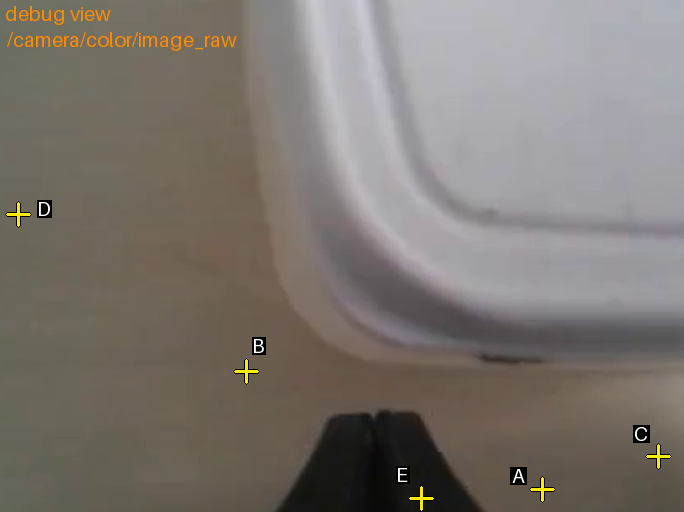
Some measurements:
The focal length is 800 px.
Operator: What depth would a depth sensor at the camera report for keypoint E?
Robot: 3.5 inches
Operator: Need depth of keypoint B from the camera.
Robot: 6.1 inches
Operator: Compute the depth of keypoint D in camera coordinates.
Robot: 6.0 inches
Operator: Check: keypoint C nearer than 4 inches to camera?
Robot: No
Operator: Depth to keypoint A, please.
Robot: 6.4 inches
